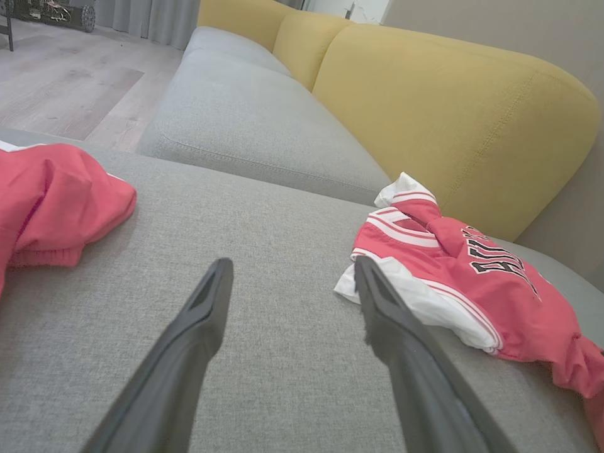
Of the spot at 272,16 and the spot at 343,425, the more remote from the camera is the spot at 272,16.
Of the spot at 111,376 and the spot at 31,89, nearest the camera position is the spot at 111,376.
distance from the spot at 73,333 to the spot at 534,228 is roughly 95.1 cm
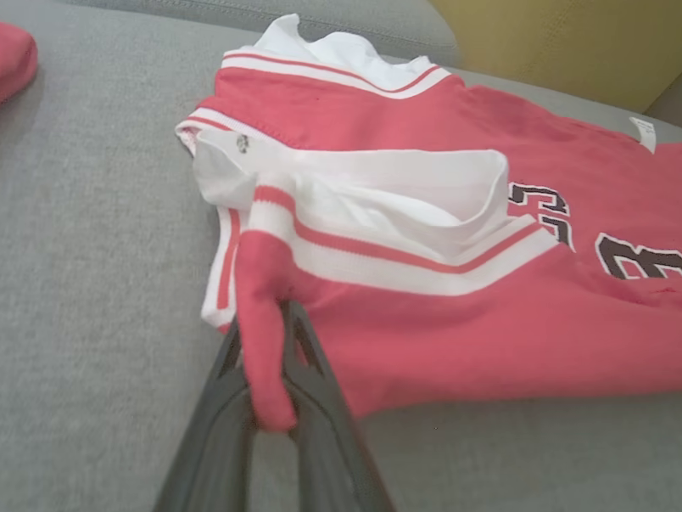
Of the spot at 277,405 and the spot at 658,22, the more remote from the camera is the spot at 658,22.
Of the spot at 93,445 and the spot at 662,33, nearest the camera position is the spot at 93,445.
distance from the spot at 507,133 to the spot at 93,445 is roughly 31.0 cm
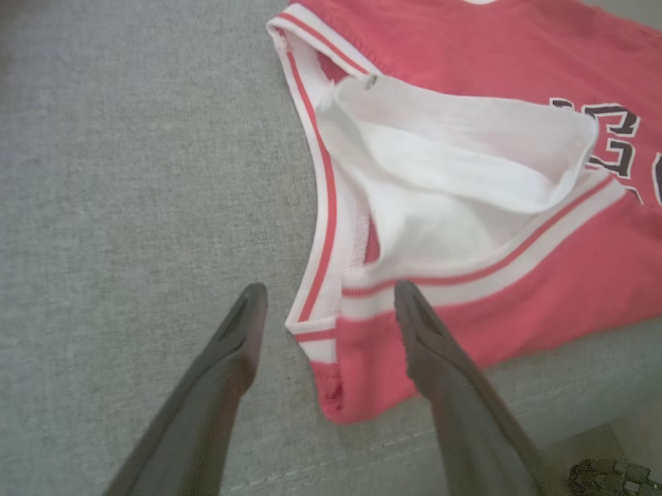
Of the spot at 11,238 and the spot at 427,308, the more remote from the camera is the spot at 11,238.
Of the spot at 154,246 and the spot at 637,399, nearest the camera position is the spot at 154,246.
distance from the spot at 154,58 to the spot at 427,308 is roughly 15.8 cm
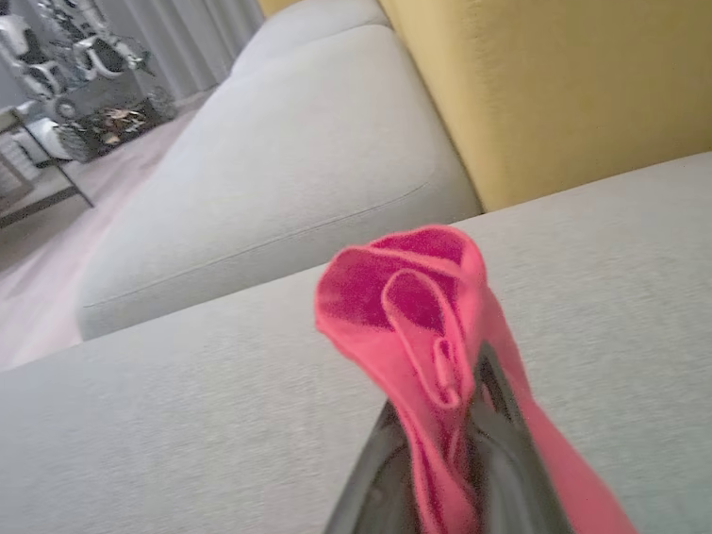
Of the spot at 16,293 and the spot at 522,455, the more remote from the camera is the spot at 16,293.
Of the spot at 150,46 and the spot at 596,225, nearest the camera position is the spot at 596,225.
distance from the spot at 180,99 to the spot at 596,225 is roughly 377.8 cm
